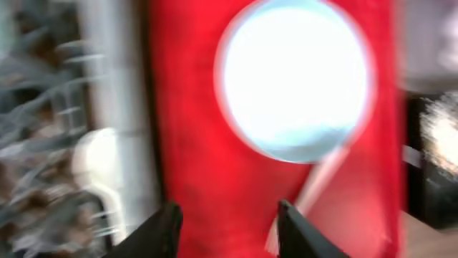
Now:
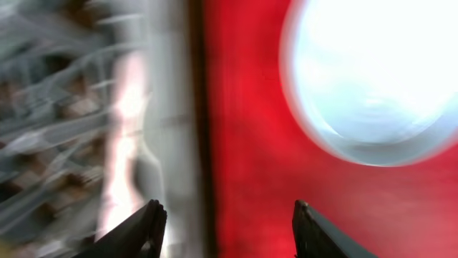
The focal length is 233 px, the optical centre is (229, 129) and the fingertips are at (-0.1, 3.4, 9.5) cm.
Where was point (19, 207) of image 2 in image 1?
out of view
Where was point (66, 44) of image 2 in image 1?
[37, 79]
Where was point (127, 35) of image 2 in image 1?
[91, 70]
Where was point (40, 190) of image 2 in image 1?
[5, 210]
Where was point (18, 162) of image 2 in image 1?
out of view
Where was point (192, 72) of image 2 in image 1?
[147, 98]
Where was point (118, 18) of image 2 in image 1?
[84, 58]
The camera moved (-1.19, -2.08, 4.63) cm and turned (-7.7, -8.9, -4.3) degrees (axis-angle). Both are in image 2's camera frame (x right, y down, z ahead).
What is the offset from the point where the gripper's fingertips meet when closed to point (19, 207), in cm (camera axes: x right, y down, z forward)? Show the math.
In image 1: out of view, so can't triangulate
Depth by eye: about 15.7 cm
Right of the camera: about -14.3 cm
Down from the camera: about 5.3 cm
Offset = (right, down, depth) - fingertips = (-14.3, 5.3, 15.7) - (-0.1, 3.4, 9.5) = (-14.2, 1.9, 6.2) cm
Between the fingers? no
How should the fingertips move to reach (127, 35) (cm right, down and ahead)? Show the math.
In image 1: (91, 70)
Lens distortion: small, but the point shifts too little to triangulate reliably
Depth by eye: about 17.0 cm
Right of the camera: about -7.6 cm
Down from the camera: about -6.9 cm
Offset = (right, down, depth) - fingertips = (-7.6, -6.9, 17.0) - (-0.1, 3.4, 9.5) = (-7.5, -10.3, 7.5) cm
Between the fingers? no
